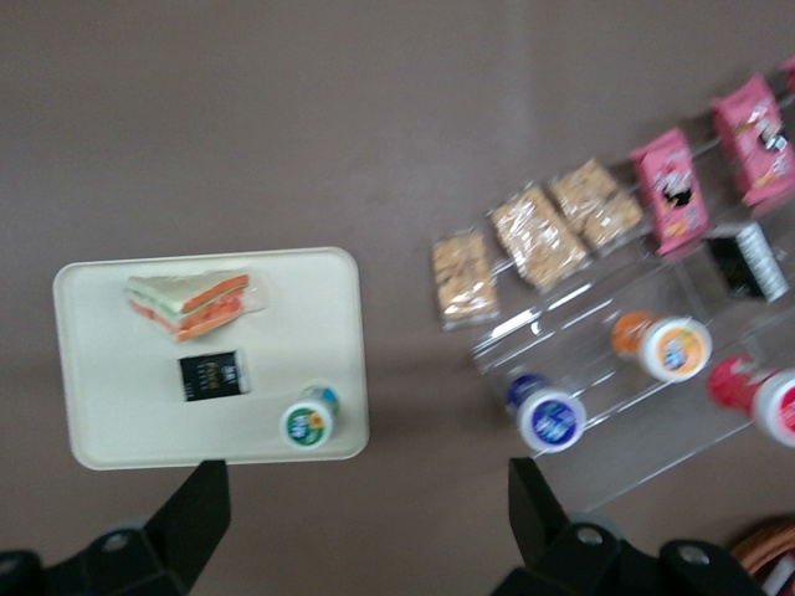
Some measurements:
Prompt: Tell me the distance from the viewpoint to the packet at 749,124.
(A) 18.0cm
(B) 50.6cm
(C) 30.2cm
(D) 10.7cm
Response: (B)

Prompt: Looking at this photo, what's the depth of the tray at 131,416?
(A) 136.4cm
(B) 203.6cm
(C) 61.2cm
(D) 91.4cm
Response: (C)

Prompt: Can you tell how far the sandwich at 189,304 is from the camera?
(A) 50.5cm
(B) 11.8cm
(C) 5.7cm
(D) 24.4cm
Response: (A)

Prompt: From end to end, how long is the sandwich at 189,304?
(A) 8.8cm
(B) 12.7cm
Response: (B)

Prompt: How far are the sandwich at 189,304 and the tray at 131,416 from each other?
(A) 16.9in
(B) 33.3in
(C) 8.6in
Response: (C)

